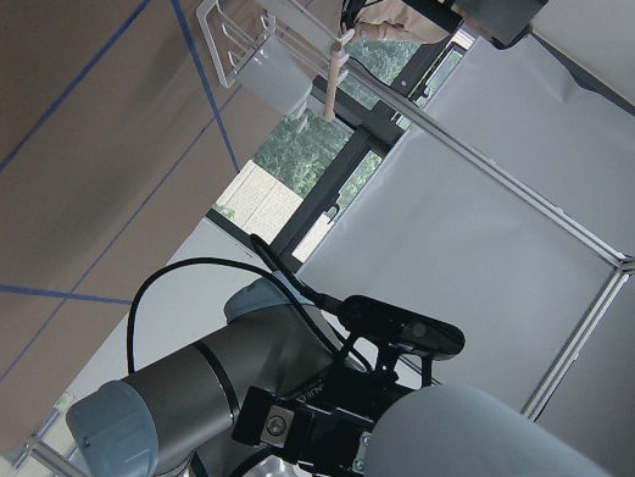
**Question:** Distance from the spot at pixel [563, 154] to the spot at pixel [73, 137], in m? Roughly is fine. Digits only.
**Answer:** 2.7

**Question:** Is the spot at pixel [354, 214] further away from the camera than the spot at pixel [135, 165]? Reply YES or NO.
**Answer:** YES

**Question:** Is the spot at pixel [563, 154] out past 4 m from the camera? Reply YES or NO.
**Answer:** NO

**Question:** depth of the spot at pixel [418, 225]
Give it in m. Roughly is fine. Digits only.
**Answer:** 2.7

